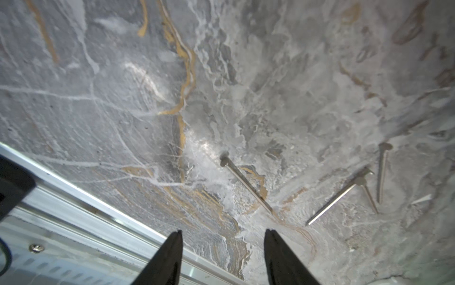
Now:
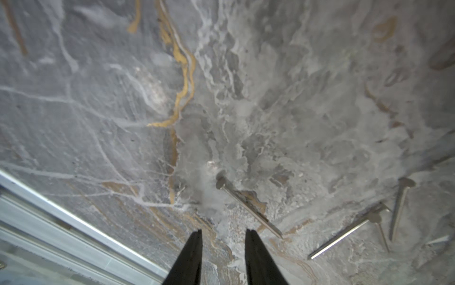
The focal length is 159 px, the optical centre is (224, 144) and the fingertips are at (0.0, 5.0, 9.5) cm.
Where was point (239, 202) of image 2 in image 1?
[240, 179]
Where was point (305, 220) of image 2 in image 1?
[300, 189]
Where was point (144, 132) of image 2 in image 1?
[156, 120]
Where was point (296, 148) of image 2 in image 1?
[286, 123]
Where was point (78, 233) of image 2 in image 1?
[103, 216]
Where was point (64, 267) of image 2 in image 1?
[93, 248]
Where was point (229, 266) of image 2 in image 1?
[236, 237]
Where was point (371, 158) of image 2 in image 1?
[352, 127]
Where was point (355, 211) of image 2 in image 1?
[343, 177]
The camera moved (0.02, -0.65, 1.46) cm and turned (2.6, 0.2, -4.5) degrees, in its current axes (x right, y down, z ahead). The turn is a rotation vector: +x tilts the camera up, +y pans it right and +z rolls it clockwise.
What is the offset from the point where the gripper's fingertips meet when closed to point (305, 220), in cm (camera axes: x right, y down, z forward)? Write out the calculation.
In image 1: (300, 189)
Lens distortion: small
Corrected for the turn = (300, 189) rotated by (-2.6, -0.2, 4.5) degrees = (296, 203)
Disparity in y = 203 − 220 = -17 px
Pixels from centre = 203 − 144 = 59 px
Depth = (focal length × move down − pixels from centre × move ahead) / disparity = (159 × (-0.65) − 59 × 1.46) / (-17) = (-103.35 − 86.14) / (-17) = -189.49 / (-17) = 11.1 cm
Right of the camera ≈ 5.7 cm
Down from the camera ≈ 5.0 cm
Offset = (right, down, depth) − fingertips = (5.7, 5.0, 11.1) − (0.0, 5.0, 9.5) = (5.7, 0.0, 1.6) cm
Is that point where the fingertips would close? no
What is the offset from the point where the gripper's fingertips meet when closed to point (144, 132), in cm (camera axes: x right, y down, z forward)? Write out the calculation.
In image 1: (156, 120)
Lens distortion: small, but non-square pixels can throw off triangulation
Depth by eye ≈ 7.7 cm
Right of the camera = (x − centre x) × depth / focal length = (144 − 224) × 7.7 / 159 = -3.9 cm
Down from the camera = (y − centre y) × depth / focal length = (132 − 144) × 7.7 / 159 = -0.6 cm
Offset = (right, down, depth) − fingertips = (-3.9, -0.6, 7.7) − (0.0, 5.0, 9.5) = (-3.9, -5.6, -1.8) cm
Is that point where the fingertips would close? no
